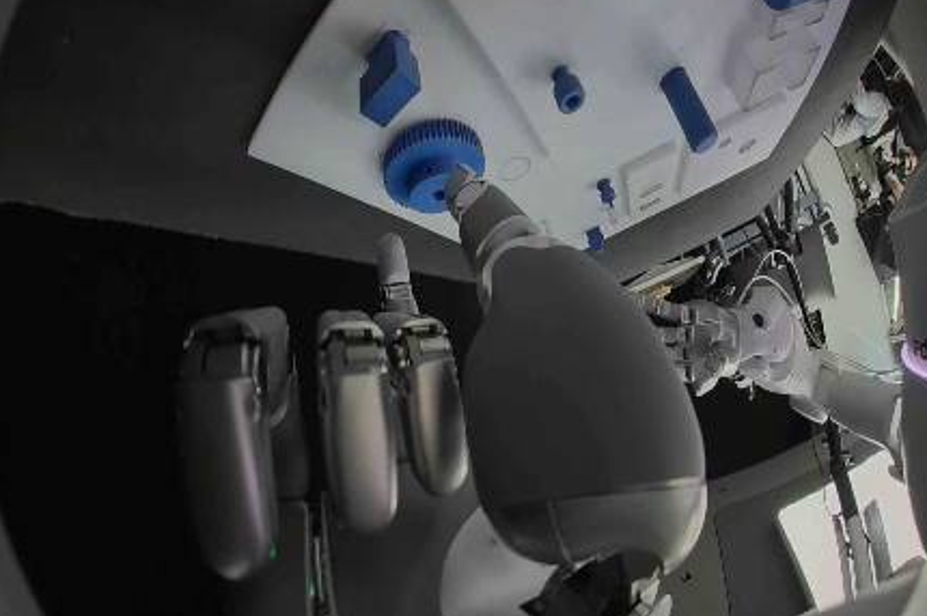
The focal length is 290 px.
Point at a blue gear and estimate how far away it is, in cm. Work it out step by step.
Location: (417, 166)
Endpoints: (394, 200), (467, 127)
Span in pixels = √((467 - 394)² + (200 - 127)²) = 103 px
True span ≈ 5.4 cm
Distance from the camera = focal length · true span / span in pixels = 290 · 5.4 / 103 = 15.2 cm
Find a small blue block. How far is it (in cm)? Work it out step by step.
Location: (391, 80)
Endpoints: (390, 31), (390, 121)
Span in pixels = 121 - 31 = 90 px
True span ≈ 2.9 cm
Distance from the camera = focal length · true span / span in pixels = 290 · 2.9 / 90 = 9.3 cm
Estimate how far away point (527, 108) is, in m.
0.130
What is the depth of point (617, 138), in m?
0.169
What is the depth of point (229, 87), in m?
0.090
